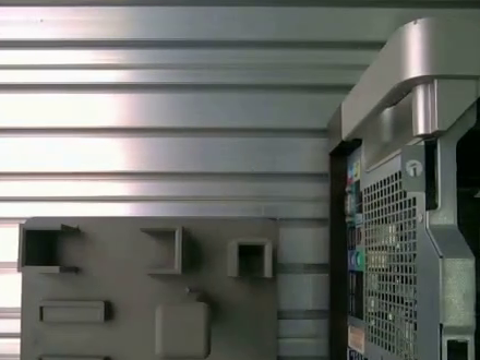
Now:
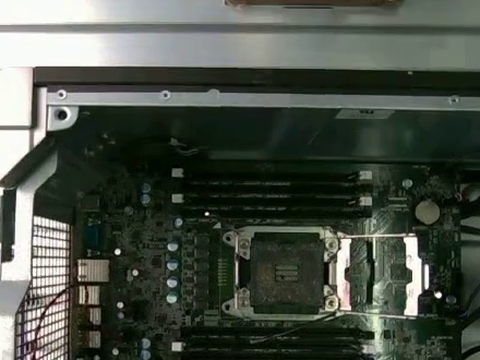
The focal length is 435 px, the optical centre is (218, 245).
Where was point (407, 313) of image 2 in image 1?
out of view
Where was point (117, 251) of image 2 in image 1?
hidden
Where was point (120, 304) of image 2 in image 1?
hidden
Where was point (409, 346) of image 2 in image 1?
out of view
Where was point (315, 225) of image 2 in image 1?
out of view
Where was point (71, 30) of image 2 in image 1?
[315, 3]
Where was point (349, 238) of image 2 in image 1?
out of view
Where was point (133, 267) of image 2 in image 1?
hidden
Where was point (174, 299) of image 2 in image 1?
hidden
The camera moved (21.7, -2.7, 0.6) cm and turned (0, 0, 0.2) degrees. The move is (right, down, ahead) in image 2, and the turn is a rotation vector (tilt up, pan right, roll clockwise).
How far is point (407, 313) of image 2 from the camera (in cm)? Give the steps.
In image 1: out of view, so can't triangulate
Depth ≈ 30.9 cm
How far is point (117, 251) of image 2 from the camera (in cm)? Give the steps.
In image 1: hidden, so can't triangulate
Depth ≈ 34.9 cm
